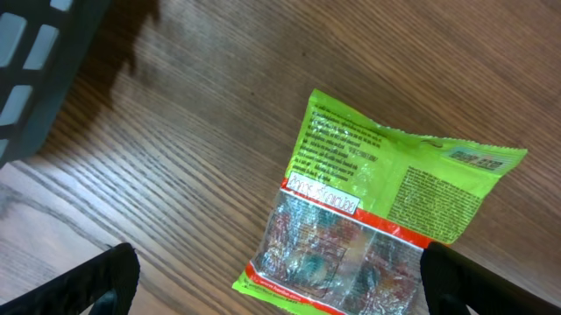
Straight-line range from the fingertips to the packet: 116 mm.
